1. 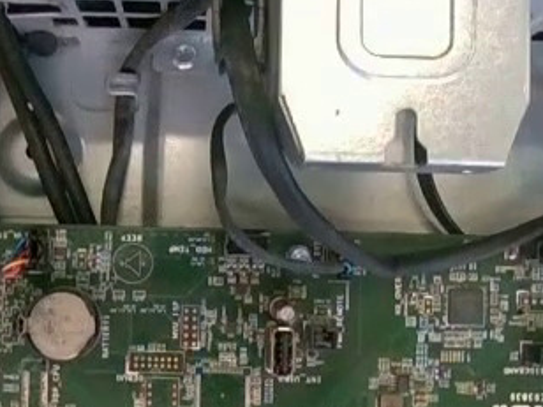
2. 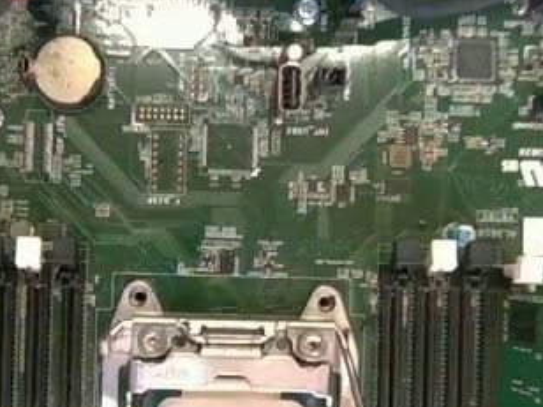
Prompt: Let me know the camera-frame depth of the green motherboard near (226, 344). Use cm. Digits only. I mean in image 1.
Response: 21.0

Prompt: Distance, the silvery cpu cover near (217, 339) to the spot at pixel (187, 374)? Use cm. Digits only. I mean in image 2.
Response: 1.3

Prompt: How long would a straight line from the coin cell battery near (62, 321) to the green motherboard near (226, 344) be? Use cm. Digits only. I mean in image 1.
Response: 4.9

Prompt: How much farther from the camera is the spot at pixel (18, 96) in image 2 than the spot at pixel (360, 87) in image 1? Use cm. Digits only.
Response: 6.9

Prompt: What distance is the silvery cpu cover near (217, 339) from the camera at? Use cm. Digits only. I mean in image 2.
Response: 20.0

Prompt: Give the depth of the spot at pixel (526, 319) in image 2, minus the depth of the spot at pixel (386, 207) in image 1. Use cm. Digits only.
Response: -3.6

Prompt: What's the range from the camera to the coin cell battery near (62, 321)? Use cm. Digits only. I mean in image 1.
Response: 19.9

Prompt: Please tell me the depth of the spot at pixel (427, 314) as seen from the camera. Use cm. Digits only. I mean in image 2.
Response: 21.0

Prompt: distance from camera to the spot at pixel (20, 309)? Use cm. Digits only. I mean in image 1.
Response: 20.4

